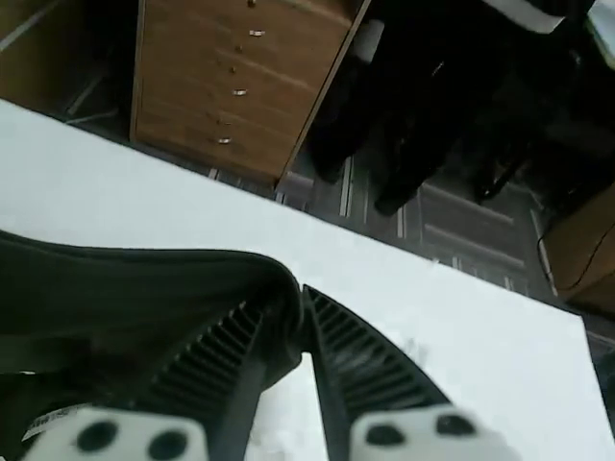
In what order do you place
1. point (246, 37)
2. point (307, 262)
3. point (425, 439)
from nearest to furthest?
point (425, 439) < point (307, 262) < point (246, 37)

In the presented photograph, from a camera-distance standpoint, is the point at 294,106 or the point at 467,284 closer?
the point at 467,284

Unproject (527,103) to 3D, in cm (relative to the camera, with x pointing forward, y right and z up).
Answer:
(164.5, 79.1, 48.3)

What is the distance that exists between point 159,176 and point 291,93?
879mm

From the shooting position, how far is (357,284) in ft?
1.532

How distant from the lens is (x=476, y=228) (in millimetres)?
1806

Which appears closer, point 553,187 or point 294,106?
point 294,106

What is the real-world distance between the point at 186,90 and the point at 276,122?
27.5 centimetres

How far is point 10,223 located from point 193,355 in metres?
0.370

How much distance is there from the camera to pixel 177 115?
1.354 metres

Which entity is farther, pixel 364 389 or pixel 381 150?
pixel 381 150

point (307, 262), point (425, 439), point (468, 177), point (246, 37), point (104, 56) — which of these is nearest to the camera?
point (425, 439)

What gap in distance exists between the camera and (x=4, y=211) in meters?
0.379

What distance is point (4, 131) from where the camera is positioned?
0.424 metres

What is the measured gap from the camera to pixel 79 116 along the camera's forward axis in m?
1.417

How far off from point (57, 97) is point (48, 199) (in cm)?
126.6

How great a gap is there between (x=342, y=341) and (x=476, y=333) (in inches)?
16.69

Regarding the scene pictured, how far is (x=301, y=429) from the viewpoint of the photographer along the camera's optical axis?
1.103ft

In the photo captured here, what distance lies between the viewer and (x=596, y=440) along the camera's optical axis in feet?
1.498

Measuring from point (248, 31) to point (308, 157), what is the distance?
0.626 metres

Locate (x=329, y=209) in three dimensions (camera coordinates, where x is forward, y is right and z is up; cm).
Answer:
(157.1, 4.1, 7.7)

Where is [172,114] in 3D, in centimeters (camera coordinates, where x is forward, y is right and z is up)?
(135.1, -45.2, 36.1)

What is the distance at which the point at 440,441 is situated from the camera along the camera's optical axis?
7.2 centimetres
